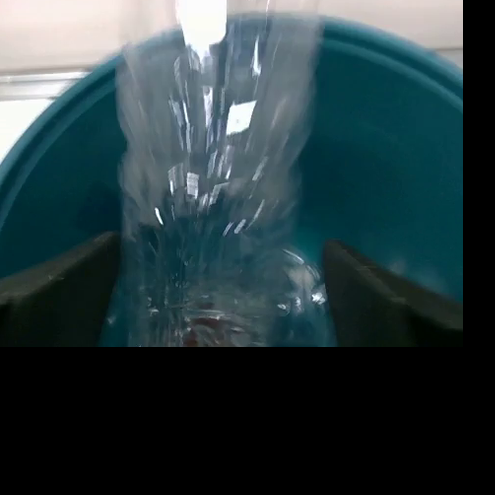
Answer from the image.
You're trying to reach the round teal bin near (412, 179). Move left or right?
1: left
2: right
2: right
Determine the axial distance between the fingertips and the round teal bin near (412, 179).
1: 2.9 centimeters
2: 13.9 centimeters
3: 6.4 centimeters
3: 6.4 centimeters
